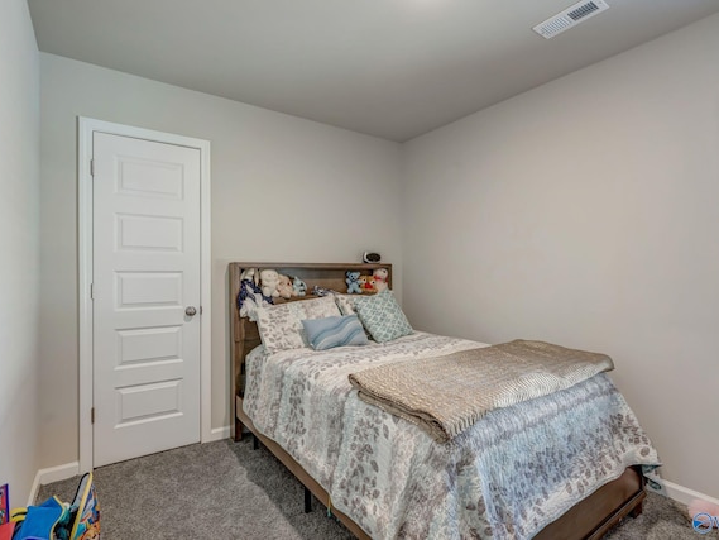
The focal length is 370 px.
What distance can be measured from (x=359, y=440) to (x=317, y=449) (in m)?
0.37

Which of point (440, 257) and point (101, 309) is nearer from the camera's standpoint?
point (101, 309)

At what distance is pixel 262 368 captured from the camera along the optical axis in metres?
2.44

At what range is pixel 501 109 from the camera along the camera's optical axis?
2903mm

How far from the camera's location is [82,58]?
2.34 meters

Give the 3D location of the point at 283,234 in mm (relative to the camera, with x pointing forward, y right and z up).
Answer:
(3131, -635, 297)

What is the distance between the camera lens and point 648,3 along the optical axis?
179 cm

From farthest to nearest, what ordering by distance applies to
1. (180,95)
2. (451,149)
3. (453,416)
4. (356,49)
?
(451,149)
(180,95)
(356,49)
(453,416)

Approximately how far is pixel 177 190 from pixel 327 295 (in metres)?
1.37

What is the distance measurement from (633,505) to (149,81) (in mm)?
3796

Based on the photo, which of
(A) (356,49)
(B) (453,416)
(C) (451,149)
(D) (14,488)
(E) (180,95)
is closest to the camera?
(B) (453,416)

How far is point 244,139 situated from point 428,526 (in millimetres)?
2791

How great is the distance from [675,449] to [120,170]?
373 centimetres

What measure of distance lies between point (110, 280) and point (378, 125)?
2.47 meters

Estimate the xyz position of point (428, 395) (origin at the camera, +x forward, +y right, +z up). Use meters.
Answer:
(1.43, 0.27, -0.48)

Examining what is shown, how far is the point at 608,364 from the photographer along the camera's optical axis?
76.6 inches

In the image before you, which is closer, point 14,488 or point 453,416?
point 453,416

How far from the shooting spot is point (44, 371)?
7.46ft

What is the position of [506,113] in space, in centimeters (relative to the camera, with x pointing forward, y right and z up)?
(287, 114, 122)

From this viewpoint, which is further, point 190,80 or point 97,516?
point 190,80

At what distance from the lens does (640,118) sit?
7.02 feet

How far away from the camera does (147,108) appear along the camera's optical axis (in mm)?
2588

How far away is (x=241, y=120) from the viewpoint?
2.94 meters
